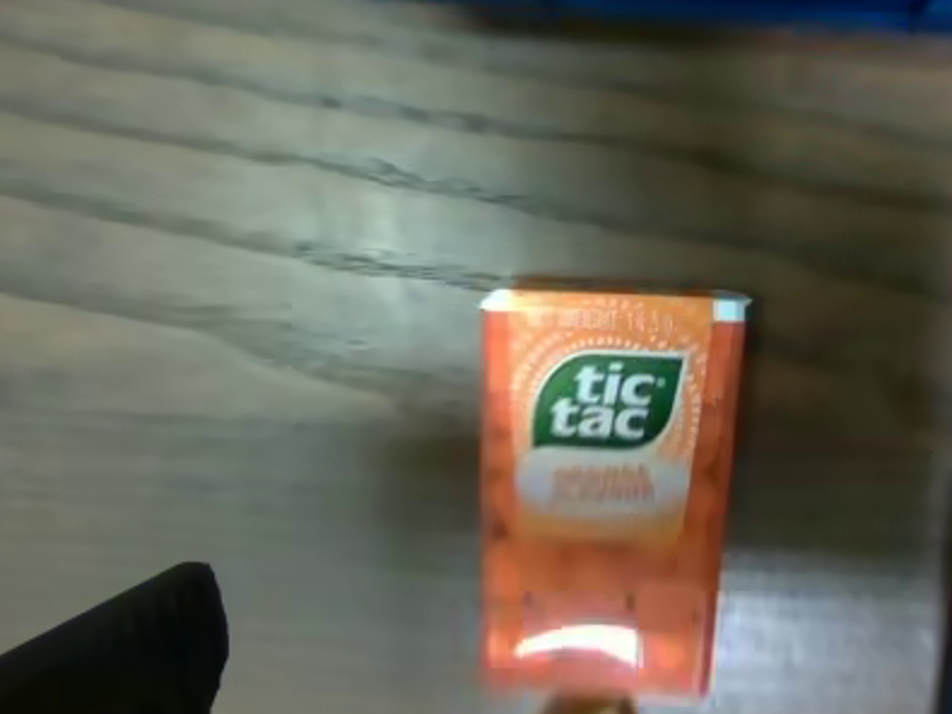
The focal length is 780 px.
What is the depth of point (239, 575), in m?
0.134
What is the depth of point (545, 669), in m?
0.124
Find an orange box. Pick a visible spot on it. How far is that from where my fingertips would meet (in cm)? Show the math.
Where the fingertips would meet: pixel (585, 622), depth ≈ 9.6 cm
Orange box: pixel (613, 363), depth ≈ 11.3 cm
Ahead = object depth - fingertip depth = 11.3 - 9.6 = 1.7 cm
Right of the fingertips ≈ 0.4 cm
Down from the fingertips ≈ -3.1 cm
Total distance = √(ahead² + right² + down²) = √(1.7² + 0.4² + (-3.1)²) = 3.6 cm
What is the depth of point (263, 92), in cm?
12.2
